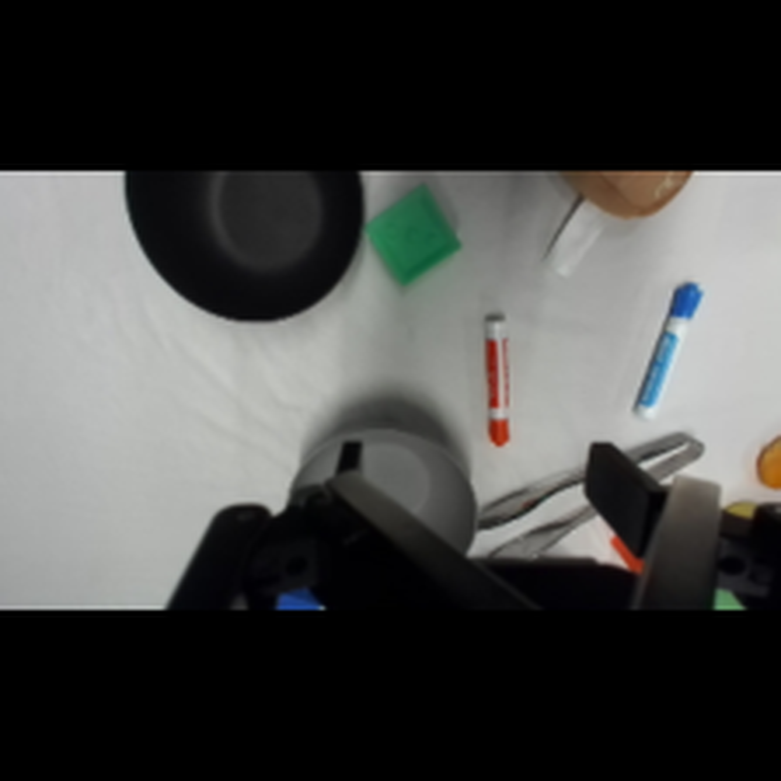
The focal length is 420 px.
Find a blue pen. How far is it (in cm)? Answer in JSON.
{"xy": [688, 301], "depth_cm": 37.5}
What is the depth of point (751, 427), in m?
0.417
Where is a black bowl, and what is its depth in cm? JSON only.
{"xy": [238, 245], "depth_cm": 37.7}
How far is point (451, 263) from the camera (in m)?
0.379
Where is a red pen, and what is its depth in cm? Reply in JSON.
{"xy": [496, 339], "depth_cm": 38.8}
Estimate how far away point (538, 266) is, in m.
0.377
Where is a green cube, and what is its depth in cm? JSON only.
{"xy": [413, 238], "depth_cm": 32.5}
